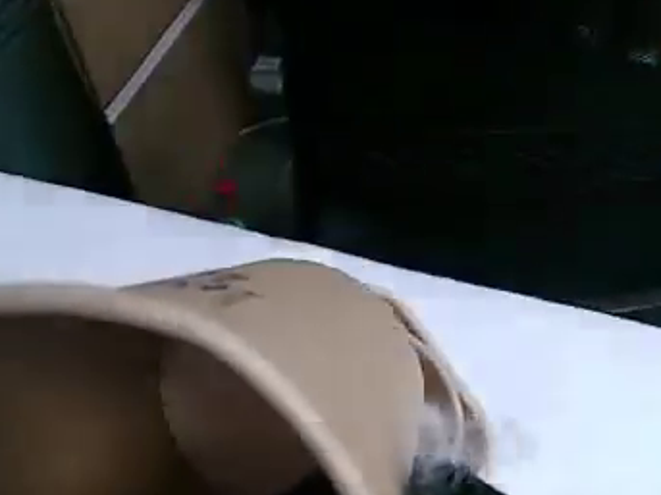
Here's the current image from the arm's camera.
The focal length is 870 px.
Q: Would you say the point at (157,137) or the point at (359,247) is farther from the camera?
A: The point at (157,137)
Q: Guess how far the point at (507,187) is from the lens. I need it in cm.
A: Approx. 71.8 centimeters
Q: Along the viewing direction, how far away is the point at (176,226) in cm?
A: Approx. 49.0 centimeters
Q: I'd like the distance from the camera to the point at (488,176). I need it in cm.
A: Approx. 71.4 centimeters
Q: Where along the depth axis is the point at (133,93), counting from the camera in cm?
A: Approx. 128.6 centimeters
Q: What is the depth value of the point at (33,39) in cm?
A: Approx. 116.9 centimeters
